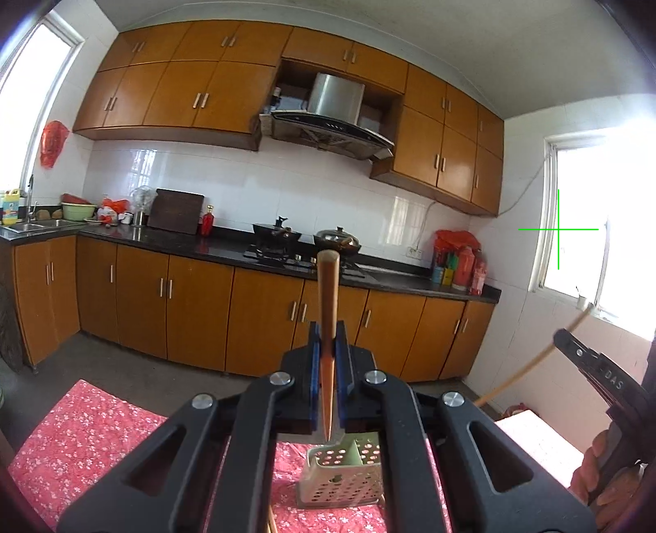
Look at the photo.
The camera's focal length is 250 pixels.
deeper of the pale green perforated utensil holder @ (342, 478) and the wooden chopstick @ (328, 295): the pale green perforated utensil holder
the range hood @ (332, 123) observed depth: 1.34 metres
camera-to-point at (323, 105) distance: 1.44 metres
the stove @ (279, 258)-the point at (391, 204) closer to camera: the stove @ (279, 258)
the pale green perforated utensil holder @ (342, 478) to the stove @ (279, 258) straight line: 1.31 metres
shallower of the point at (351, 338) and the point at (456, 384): the point at (351, 338)
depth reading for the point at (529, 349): 1.31 metres
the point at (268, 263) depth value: 1.36 metres
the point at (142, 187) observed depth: 1.49 metres
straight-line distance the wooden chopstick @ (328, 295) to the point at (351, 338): 1.47 metres
